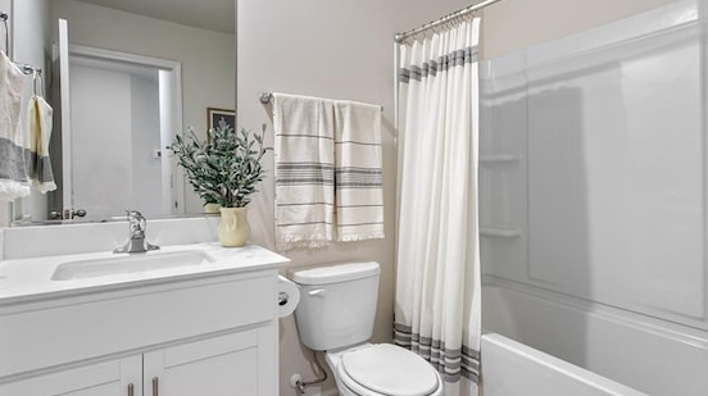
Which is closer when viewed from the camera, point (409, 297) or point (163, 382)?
point (163, 382)

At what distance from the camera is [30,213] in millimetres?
1418

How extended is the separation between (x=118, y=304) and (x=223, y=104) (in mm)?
986

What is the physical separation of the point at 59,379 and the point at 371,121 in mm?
1606

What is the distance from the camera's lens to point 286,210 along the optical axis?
182 cm

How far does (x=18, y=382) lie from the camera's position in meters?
0.96

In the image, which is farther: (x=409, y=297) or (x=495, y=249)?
(x=495, y=249)

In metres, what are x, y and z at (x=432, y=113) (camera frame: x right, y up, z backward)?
(0.39, 0.42, -1.90)

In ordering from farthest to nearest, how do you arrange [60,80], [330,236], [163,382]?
1. [330,236]
2. [60,80]
3. [163,382]

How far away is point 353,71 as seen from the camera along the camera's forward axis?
208 centimetres

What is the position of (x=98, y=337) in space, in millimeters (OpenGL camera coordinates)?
(-687, -377, -1049)

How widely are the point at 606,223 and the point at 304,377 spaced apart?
171 centimetres

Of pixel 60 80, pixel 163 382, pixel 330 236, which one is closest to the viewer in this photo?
pixel 163 382

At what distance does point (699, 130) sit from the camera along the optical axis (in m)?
1.59

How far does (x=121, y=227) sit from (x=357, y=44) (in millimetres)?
1440

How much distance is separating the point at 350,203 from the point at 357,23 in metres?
0.98

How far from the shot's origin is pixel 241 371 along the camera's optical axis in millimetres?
1282

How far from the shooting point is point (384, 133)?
7.20 feet

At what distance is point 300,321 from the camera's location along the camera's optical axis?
180 centimetres

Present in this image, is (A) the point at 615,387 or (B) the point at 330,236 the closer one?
(A) the point at 615,387

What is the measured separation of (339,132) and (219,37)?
0.68 m

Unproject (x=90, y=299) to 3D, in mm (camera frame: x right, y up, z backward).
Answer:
(-699, -270, -1037)

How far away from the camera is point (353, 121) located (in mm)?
1996
